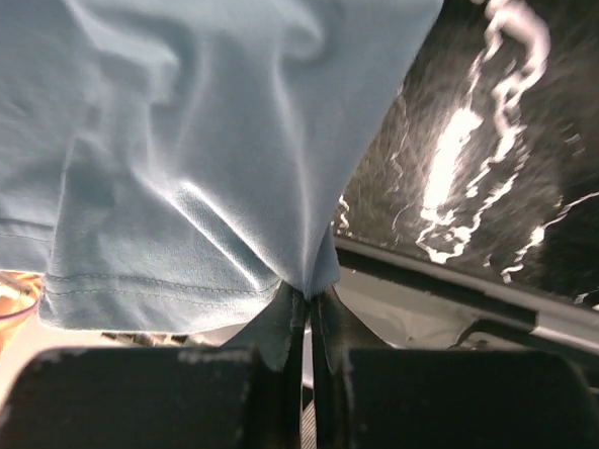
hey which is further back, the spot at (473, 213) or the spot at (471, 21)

the spot at (473, 213)

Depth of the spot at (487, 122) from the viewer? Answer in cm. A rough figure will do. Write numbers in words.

fourteen centimetres

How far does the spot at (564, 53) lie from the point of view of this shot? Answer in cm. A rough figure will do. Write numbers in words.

eleven centimetres

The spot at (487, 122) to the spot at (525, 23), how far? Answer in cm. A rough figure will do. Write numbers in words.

four centimetres

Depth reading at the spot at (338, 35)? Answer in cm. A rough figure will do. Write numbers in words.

twelve centimetres

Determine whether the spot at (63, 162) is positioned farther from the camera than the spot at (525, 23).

yep

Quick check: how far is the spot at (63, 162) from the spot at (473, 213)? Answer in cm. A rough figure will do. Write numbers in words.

eighteen centimetres

